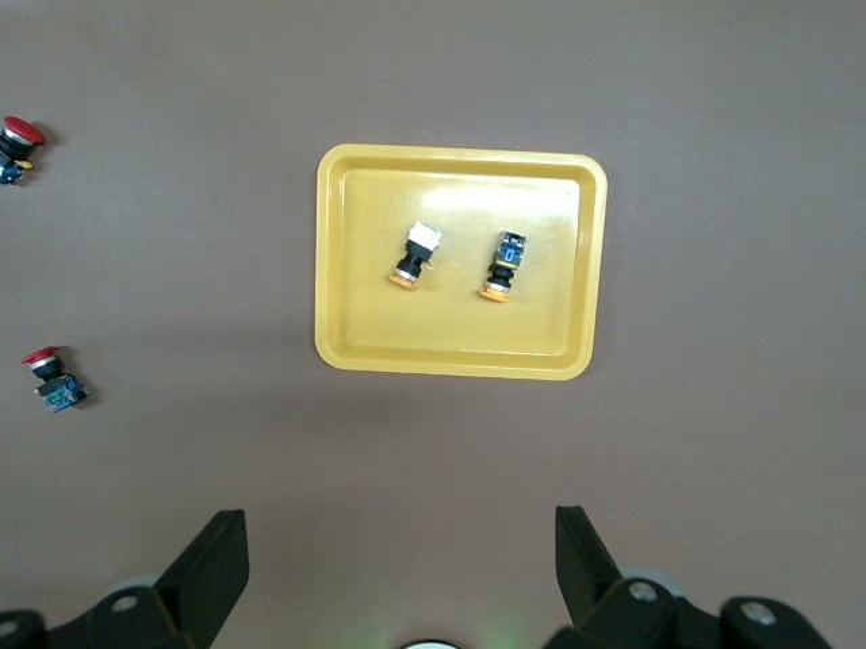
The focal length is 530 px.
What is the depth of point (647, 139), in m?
0.61
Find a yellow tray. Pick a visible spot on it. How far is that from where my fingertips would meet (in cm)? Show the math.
Where the fingertips would meet: pixel (401, 517), depth ~ 16.4 cm
Yellow tray: pixel (460, 338), depth ~ 65.7 cm
Forward = object depth - fingertip depth = 65.7 - 16.4 = 49.3 cm
Right of the fingertips ~ 4.1 cm
Down from the fingertips ~ -4.5 cm
Distance = sqrt(forward**2 + right**2 + down**2) = sqrt(49.3**2 + 4.1**2 + (-4.5)**2) = 49.7 cm
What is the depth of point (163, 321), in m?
0.67
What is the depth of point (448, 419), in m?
0.67
